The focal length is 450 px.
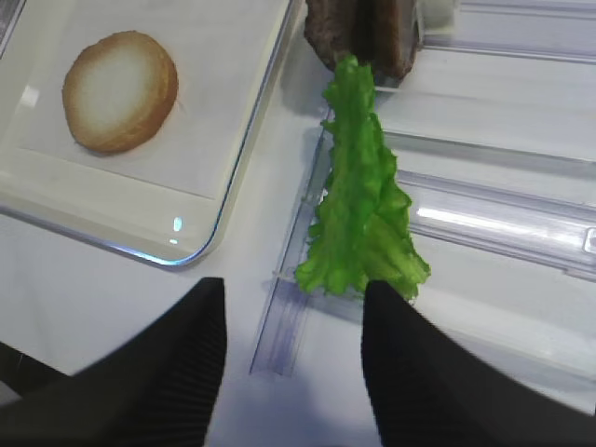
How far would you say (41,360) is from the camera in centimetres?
33.1

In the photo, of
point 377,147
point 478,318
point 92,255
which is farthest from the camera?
point 92,255

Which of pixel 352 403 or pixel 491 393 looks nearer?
pixel 491 393

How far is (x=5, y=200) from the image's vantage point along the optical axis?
371 millimetres

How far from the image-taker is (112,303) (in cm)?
32.2

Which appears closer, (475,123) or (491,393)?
(491,393)

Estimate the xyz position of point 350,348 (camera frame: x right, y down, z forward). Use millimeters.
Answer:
(29, 80, 262)

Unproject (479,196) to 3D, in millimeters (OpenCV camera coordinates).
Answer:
(101, -8, 258)

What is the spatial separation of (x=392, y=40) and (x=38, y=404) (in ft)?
0.688

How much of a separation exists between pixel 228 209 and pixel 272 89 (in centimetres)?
9.1

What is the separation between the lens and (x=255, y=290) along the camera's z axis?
0.290 metres

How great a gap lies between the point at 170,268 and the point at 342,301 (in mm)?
123

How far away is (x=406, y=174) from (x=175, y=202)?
160 mm

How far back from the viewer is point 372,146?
0.559 ft

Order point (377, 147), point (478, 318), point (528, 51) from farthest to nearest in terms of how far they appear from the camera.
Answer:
point (528, 51), point (478, 318), point (377, 147)

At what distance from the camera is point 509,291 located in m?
0.242

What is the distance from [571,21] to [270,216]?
0.212 m

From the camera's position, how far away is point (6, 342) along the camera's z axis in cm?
34.6

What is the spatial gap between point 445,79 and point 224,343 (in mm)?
225

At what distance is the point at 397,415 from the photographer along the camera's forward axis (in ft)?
0.292

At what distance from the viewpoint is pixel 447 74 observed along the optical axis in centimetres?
28.0

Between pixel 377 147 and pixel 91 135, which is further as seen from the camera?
pixel 91 135

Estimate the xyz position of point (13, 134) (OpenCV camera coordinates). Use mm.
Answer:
(-245, -64, 391)
